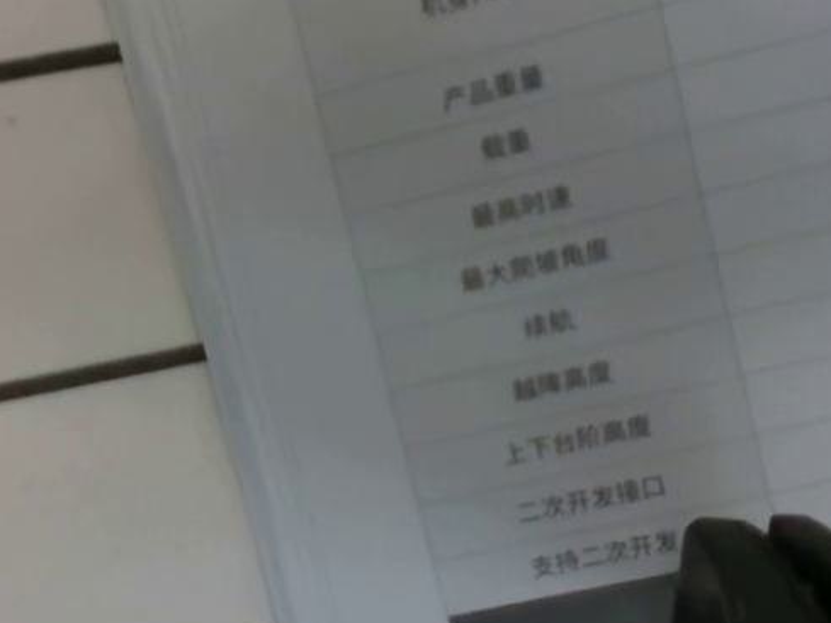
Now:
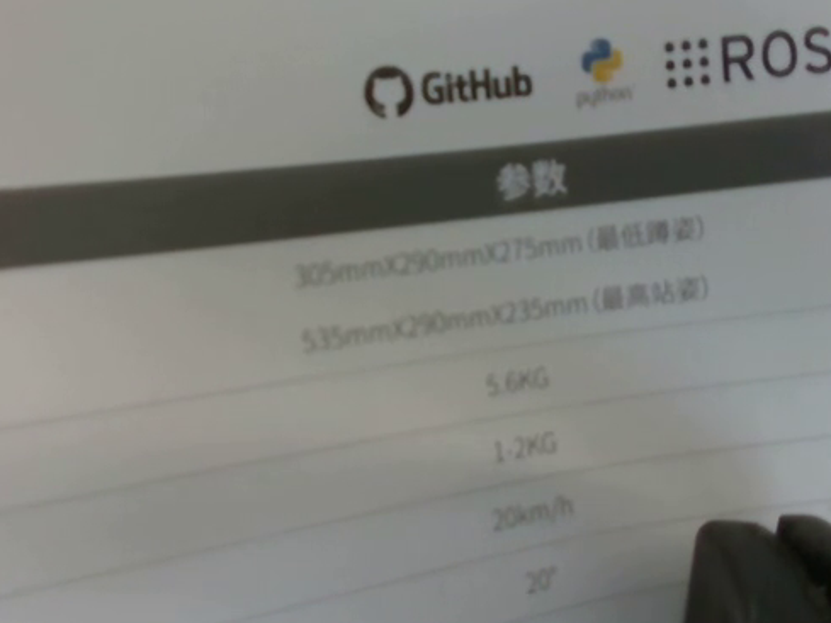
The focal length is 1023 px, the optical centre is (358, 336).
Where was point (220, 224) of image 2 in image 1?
out of view
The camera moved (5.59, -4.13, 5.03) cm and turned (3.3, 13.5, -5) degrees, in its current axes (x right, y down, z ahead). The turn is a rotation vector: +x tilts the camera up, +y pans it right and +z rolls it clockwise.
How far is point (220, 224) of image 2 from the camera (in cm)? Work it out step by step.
Match in image 1: out of view, so can't triangulate
Depth: about 12.5 cm
